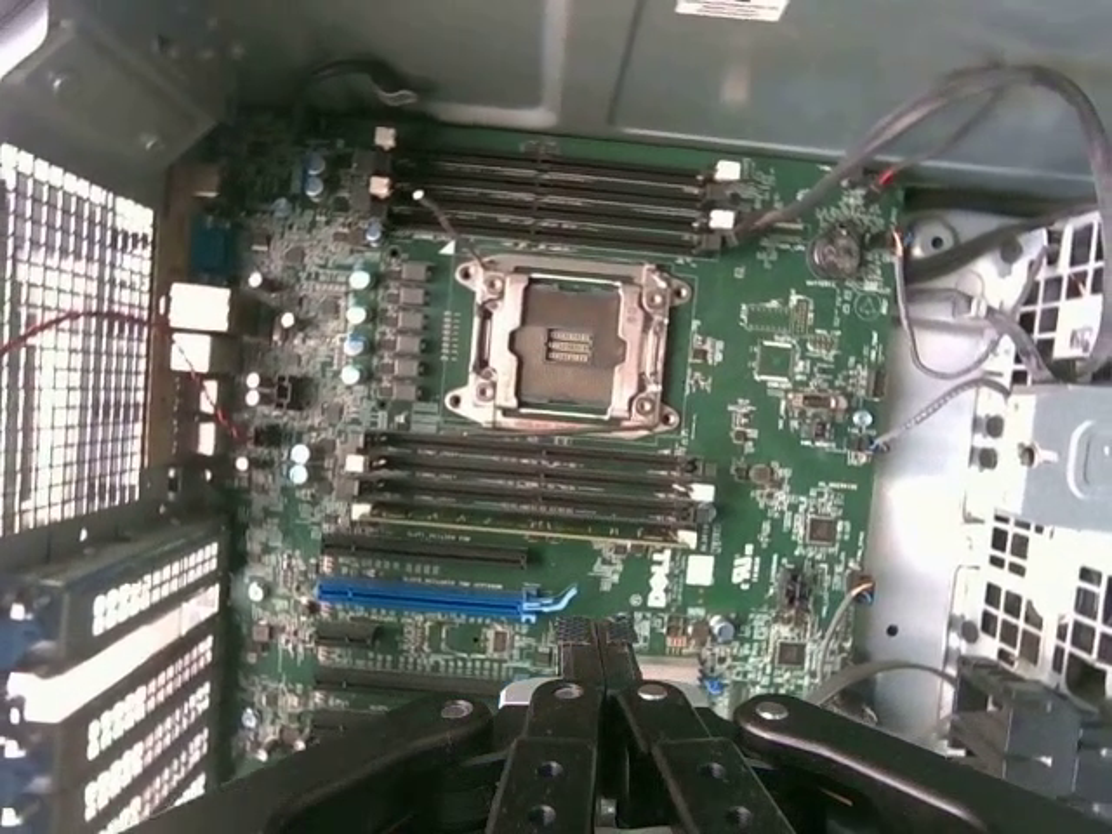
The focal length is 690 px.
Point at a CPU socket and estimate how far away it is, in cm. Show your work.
Pixel: (569, 334)
Endpoints: (473, 339), (665, 354)
Apparent span = sqrt((665 - 473)^2 + (354 - 339)^2) = 193 px
Physical span ≈ 8.5 cm
Depth = focal length * physical span / apparent span = 690 * 8.5 / 193 = 30.4 cm
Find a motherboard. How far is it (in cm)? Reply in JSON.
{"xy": [539, 400], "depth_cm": 30.5}
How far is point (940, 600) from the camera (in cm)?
33.4
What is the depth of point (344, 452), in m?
0.31
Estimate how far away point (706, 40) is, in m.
0.22
